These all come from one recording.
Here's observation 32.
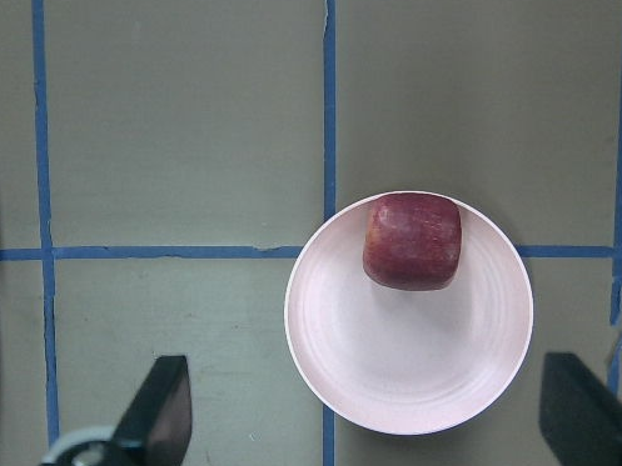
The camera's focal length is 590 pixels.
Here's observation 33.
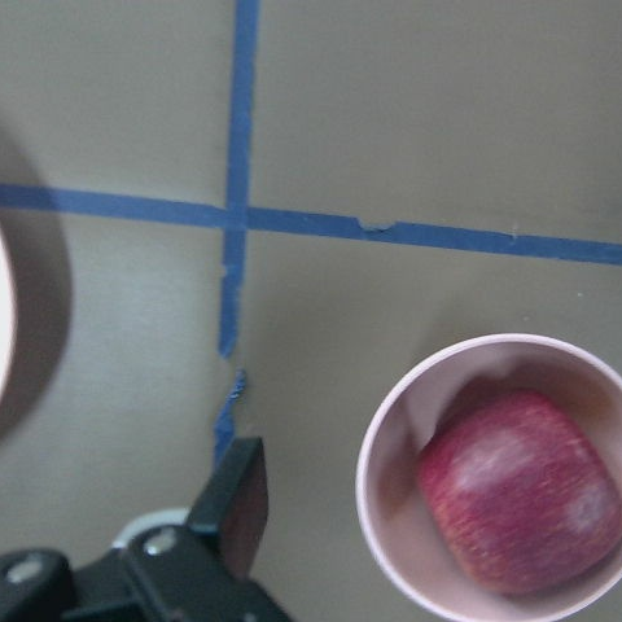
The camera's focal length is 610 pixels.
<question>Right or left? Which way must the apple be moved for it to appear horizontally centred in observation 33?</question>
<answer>left</answer>
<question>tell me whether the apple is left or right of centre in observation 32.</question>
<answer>right</answer>
